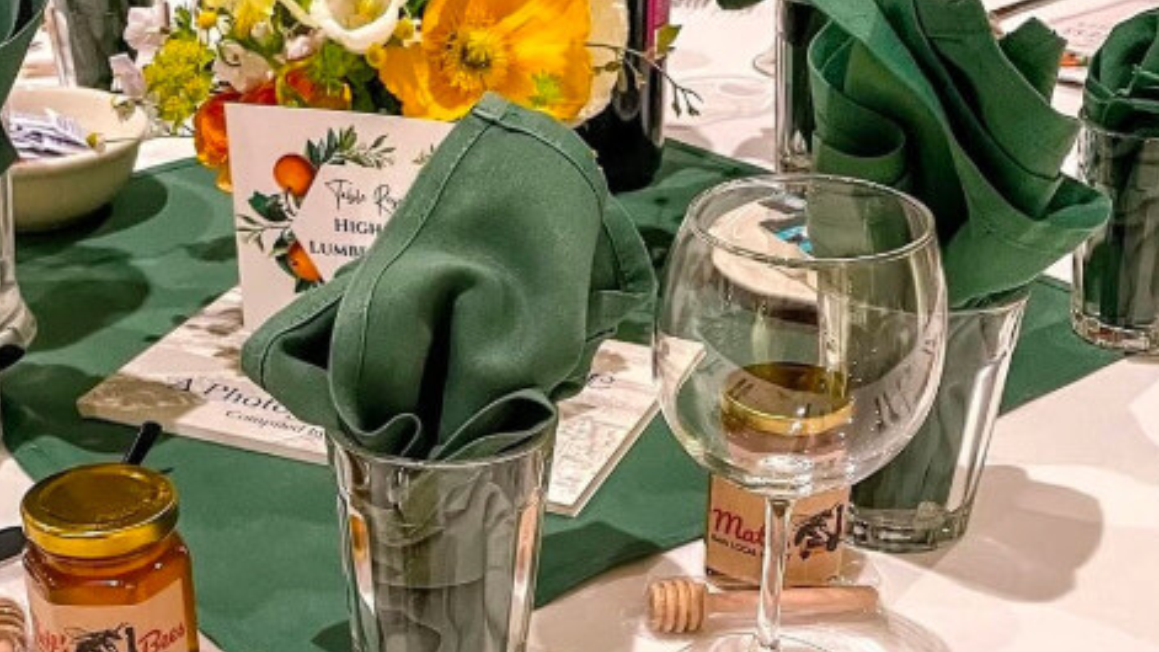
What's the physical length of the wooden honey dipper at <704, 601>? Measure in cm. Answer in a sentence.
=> I'd say 9.2 cm.
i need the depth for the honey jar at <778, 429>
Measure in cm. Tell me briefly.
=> 96.0 cm, roughly.
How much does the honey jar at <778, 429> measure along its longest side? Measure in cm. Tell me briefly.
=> Around 8.4 cm, longest side.
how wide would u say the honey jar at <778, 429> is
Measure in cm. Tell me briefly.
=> Best guess: 5.2 cm.
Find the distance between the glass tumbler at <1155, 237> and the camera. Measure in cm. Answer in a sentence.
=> It's 119.4 cm away.
